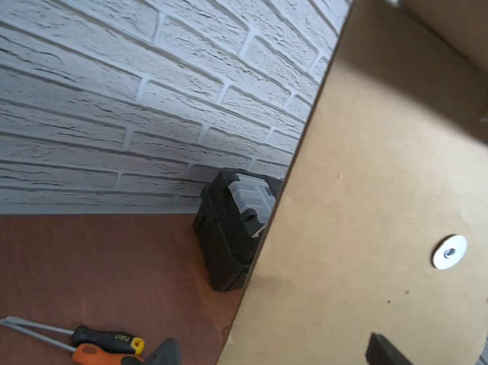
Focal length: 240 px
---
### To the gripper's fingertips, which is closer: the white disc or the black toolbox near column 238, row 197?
The white disc

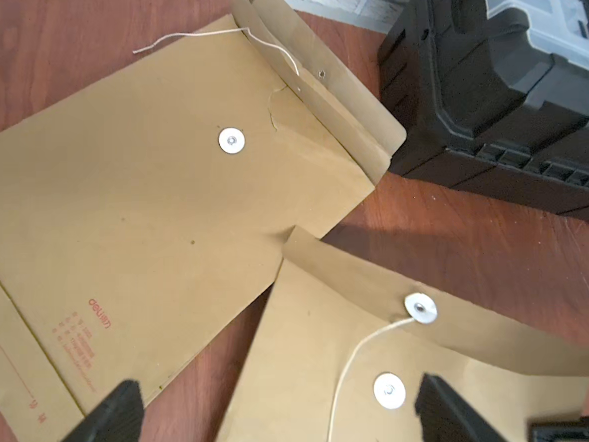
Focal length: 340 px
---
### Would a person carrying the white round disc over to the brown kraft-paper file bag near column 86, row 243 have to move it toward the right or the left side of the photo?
Left

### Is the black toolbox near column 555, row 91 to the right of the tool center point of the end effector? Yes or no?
Yes

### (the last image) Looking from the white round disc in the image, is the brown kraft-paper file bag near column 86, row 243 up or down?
Up

